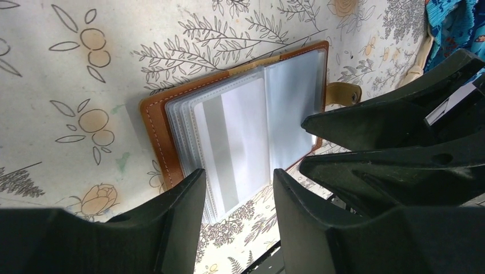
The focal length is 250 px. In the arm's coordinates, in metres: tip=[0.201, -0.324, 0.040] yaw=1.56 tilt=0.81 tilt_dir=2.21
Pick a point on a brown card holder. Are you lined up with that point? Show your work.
Brown card holder: at (342, 93)
Where the gripper would land if lowered straight down: (223, 160)
Offset right in the image: about 0.131 m
Offset up in the image: about 0.025 m
Image right, in the arm's axes = (cos(yaw), sin(yaw)) = (cos(1.56), sin(1.56)) = (0.011, 1.000)
Image up, in the arm's axes = (-sin(yaw), cos(yaw)) = (-1.000, 0.011)
Move = offset right * image right + offset up * image up = 0.131 * (0.011, 1.000) + 0.025 * (-1.000, 0.011) = (-0.024, 0.131) m
New position = tip + move = (0.201, -0.324) + (-0.024, 0.131) = (0.177, -0.193) m
Length of the move = sqrt((-0.024)^2 + 0.131^2) = 0.133 m
Lined up (within 0.02 m)? 0.133 >= 0.02, so no
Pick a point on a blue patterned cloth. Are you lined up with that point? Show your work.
Blue patterned cloth: at (455, 15)
Where the gripper would land if lowered straight down: (223, 160)
Offset right in the image: about 0.391 m
Offset up in the image: about 0.099 m
Image right, in the arm's axes = (cos(yaw), sin(yaw)) = (cos(1.56), sin(1.56)) = (0.011, 1.000)
Image up, in the arm's axes = (-sin(yaw), cos(yaw)) = (-1.000, 0.011)
Move = offset right * image right + offset up * image up = 0.391 * (0.011, 1.000) + 0.099 * (-1.000, 0.011) = (-0.095, 0.392) m
New position = tip + move = (0.201, -0.324) + (-0.095, 0.392) = (0.106, 0.068) m
Length of the move = sqrt((-0.095)^2 + 0.392^2) = 0.403 m
Lined up (within 0.02 m)? 0.403 >= 0.02, so no
